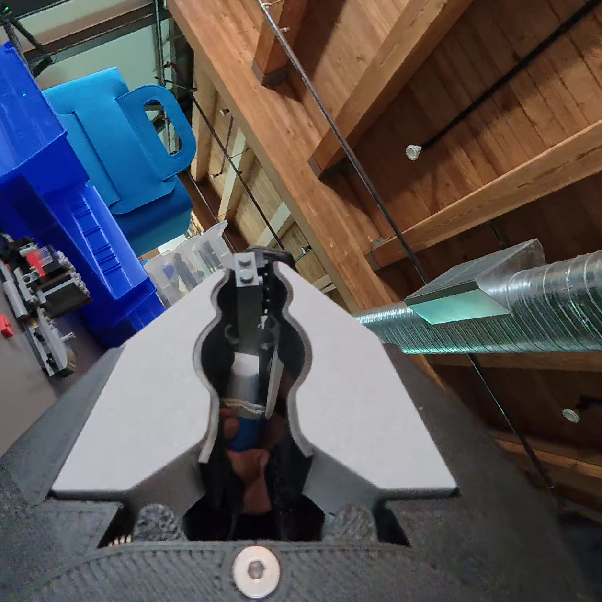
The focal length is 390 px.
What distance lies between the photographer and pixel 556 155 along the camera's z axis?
2.292m

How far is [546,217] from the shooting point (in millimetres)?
2835

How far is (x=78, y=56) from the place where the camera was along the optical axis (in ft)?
14.819

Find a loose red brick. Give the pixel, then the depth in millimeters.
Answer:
(4, 324), 225 millimeters

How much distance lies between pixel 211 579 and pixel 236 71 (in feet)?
16.430

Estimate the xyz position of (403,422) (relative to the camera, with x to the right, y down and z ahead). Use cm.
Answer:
(1.9, 2.4, 7.8)

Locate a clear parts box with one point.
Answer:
(188, 265)

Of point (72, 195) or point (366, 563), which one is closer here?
point (366, 563)

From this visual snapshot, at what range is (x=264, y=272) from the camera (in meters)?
0.144

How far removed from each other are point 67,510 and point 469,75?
10.847 ft

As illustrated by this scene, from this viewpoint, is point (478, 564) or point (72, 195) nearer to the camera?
point (478, 564)

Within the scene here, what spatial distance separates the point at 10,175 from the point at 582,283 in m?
2.080

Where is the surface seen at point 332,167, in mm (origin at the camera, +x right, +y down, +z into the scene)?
(303, -1467, 4374)

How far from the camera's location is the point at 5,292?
0.869 feet

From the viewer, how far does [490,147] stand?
2.903 metres

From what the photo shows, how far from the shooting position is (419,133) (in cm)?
333.5

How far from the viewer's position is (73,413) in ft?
0.236

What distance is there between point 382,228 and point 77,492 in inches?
180.21
